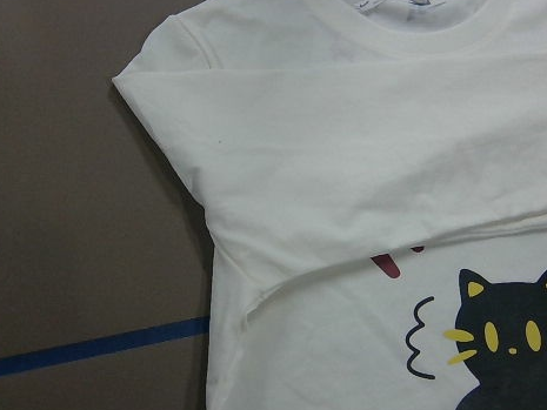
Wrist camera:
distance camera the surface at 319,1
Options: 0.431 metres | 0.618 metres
0.431 metres
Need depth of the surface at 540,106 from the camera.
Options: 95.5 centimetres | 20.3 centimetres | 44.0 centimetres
44.0 centimetres
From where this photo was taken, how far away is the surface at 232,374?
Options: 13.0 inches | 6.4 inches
13.0 inches
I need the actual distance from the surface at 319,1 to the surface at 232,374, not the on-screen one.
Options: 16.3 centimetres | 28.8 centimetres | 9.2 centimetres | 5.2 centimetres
28.8 centimetres
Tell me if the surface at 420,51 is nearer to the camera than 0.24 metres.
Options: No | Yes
No
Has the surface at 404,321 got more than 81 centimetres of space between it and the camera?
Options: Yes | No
No
